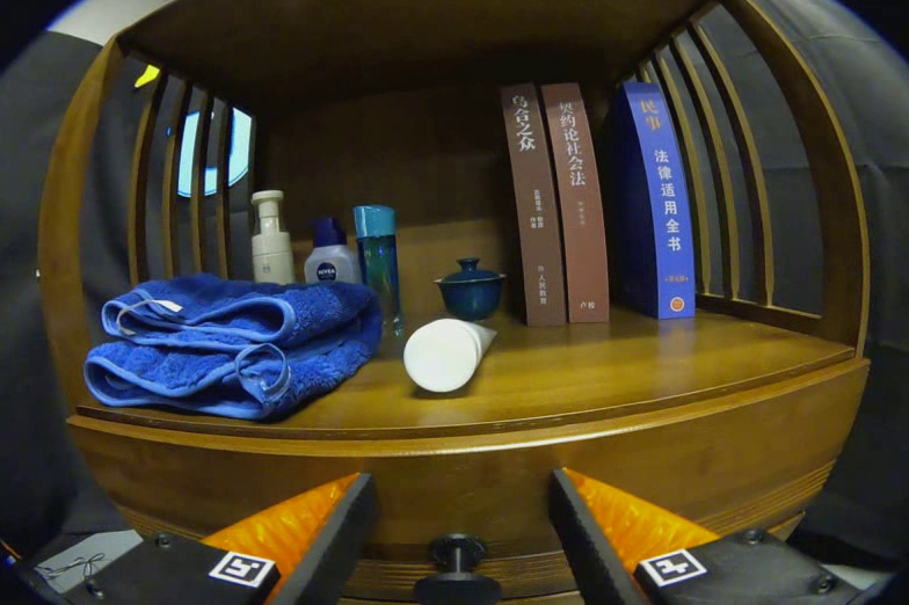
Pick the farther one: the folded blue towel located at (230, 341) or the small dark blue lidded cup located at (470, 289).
The small dark blue lidded cup is more distant.
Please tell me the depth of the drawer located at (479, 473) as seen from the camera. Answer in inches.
It's roughly 5.2 inches from the lens.
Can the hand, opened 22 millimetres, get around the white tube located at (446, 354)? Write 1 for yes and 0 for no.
0
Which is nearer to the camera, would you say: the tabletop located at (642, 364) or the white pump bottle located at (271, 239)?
The tabletop, I think.
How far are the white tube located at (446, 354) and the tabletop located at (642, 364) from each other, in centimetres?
Around 11.2 centimetres.
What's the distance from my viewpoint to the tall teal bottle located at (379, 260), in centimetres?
It's roughly 35.0 centimetres from the lens.
